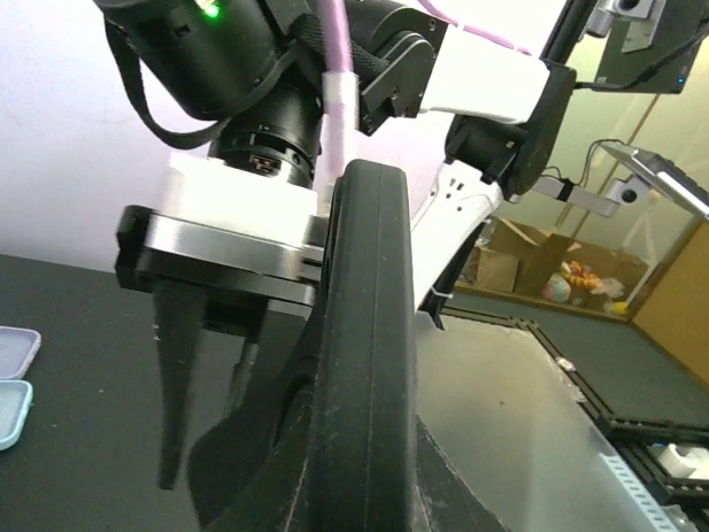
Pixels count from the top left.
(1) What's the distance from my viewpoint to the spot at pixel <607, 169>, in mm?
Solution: 2865 mm.
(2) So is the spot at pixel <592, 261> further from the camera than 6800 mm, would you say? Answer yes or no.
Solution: No.
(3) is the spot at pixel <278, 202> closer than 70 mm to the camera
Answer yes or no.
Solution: No.
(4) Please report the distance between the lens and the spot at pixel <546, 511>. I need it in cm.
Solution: 52.9 cm.
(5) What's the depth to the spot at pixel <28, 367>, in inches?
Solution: 18.3 in.
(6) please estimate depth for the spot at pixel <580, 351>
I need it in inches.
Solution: 113.3 in.
